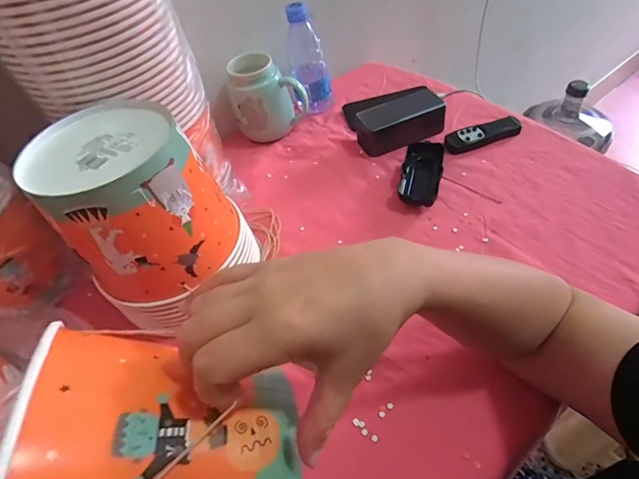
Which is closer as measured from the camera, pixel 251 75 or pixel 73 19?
pixel 73 19

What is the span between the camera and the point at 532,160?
0.540 metres

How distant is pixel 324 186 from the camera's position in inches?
22.34

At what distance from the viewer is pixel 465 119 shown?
0.619 metres

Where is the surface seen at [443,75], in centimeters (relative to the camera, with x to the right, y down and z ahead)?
(35.0, -45.8, 108.5)

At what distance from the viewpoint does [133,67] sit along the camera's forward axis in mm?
409

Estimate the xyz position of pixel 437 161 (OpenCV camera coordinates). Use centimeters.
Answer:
(16.5, -10.8, 53.9)

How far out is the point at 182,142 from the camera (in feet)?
1.203

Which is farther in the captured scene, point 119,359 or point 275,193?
point 275,193

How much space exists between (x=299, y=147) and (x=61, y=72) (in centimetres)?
31.4

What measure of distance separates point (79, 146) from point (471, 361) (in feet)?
1.331

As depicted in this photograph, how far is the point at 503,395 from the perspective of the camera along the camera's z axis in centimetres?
34.3

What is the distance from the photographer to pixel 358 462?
1.113ft

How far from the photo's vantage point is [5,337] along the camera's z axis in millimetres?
406

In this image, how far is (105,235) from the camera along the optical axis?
34.0cm

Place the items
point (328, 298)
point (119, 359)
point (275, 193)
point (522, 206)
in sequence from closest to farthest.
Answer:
point (328, 298) < point (119, 359) < point (522, 206) < point (275, 193)

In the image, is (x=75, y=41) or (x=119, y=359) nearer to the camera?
(x=119, y=359)

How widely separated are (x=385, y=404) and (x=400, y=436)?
0.099ft

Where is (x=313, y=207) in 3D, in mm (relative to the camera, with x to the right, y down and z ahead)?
(-7, -43, 545)

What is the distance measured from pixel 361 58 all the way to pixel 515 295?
3.817 feet

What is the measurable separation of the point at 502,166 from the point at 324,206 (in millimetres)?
256

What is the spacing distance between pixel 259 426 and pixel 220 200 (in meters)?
0.249

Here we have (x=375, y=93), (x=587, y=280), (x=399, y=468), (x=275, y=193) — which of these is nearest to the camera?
(x=399, y=468)
